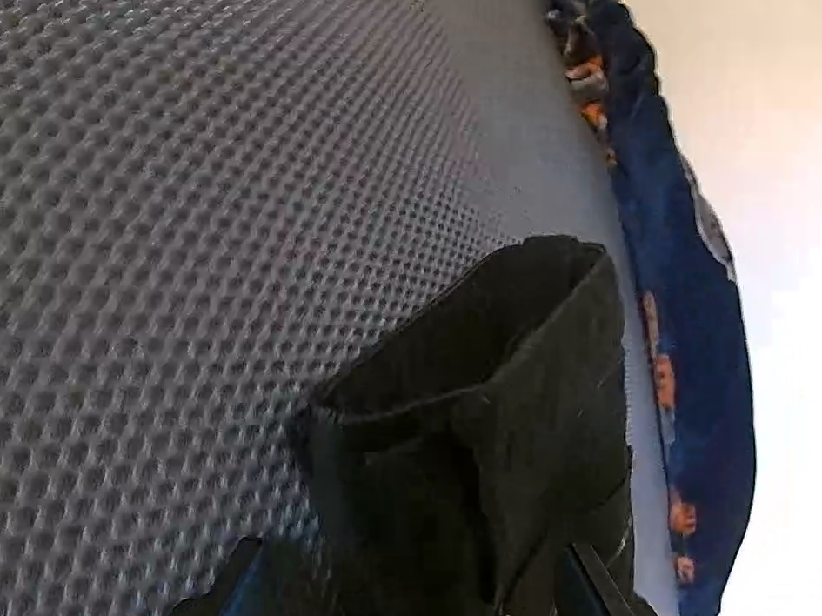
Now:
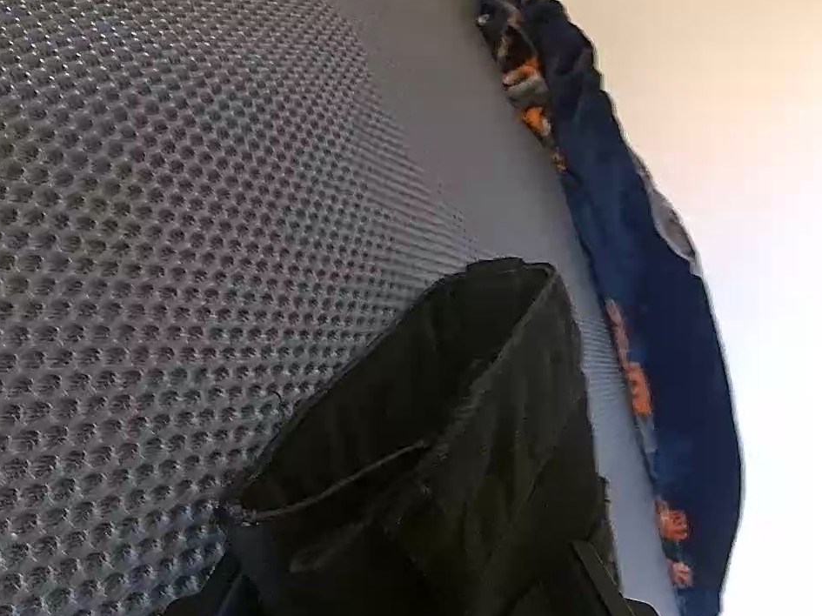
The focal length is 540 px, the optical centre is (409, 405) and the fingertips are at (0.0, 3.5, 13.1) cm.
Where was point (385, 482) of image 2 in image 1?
[444, 406]
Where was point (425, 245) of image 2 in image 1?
[488, 218]
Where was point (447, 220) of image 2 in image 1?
[508, 197]
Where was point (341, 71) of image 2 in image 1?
[424, 47]
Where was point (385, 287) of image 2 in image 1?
[448, 254]
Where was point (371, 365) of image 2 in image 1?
[436, 317]
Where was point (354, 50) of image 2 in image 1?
[436, 28]
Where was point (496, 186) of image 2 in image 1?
[552, 173]
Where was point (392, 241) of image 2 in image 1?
[457, 212]
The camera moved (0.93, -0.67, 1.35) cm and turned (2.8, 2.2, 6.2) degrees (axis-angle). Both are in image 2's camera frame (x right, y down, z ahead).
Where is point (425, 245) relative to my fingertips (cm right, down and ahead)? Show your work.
In image 1: (488, 218)
Lens distortion: too large to triangulate
Depth by eye ≈ 21.8 cm
Right of the camera ≈ 0.7 cm
Down from the camera ≈ -6.7 cm
Offset = (right, down, depth) − fingertips = (0.7, -6.7, 21.8) − (0.0, 3.5, 13.1) = (0.7, -10.2, 8.7) cm
Is that point where the fingertips would close? no
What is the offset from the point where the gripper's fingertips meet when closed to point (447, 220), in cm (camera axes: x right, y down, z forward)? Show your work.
In image 1: (508, 197)
Lens distortion: too large to triangulate
Depth by eye ≈ 24.2 cm
Right of the camera ≈ 1.8 cm
Down from the camera ≈ -8.7 cm
Offset = (right, down, depth) − fingertips = (1.8, -8.7, 24.2) − (0.0, 3.5, 13.1) = (1.8, -12.2, 11.1) cm
Is that point where the fingertips would close? no
